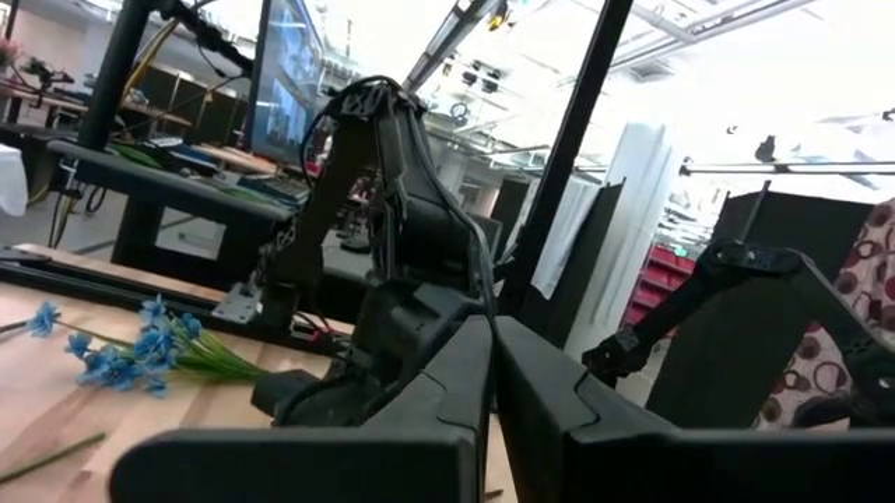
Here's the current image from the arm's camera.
Operator: How far does the hand need to go straight ahead to be even with the stem @ (51, 458)?
Robot: 17.4 cm
Operator: What is the two-direction offset between the gripper axis and the stem @ (51, 458)?
Robot: Left 31.9 cm / down 21.0 cm
